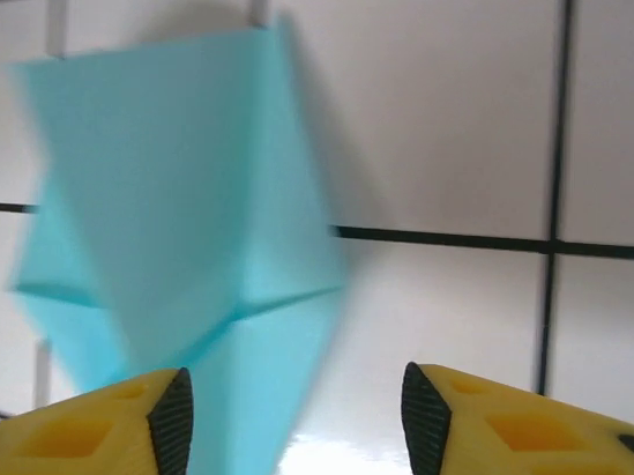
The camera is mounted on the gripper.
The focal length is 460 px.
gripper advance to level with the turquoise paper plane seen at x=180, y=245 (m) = 0.064
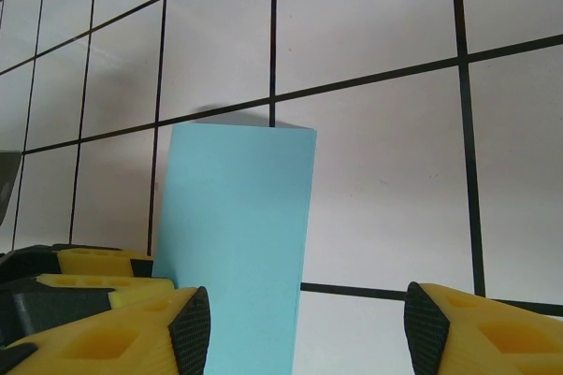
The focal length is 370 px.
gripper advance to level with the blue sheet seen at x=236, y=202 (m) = 0.106
